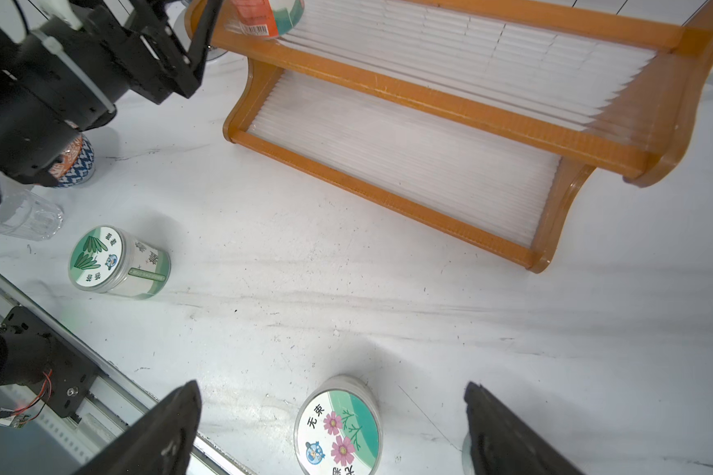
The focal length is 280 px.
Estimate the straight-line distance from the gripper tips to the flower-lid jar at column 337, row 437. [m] 0.194 meters
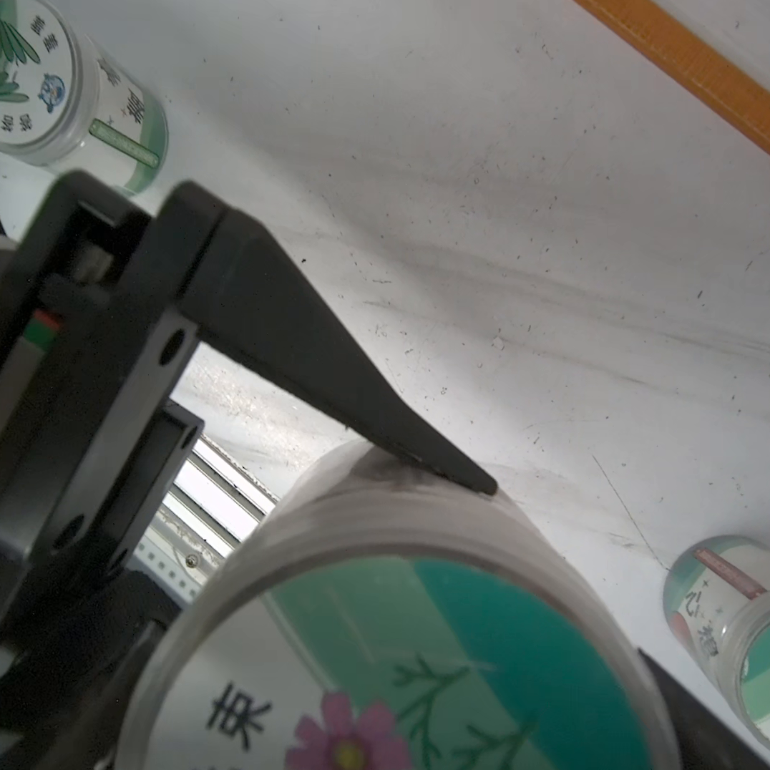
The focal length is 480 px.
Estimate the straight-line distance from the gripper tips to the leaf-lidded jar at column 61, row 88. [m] 0.333 meters
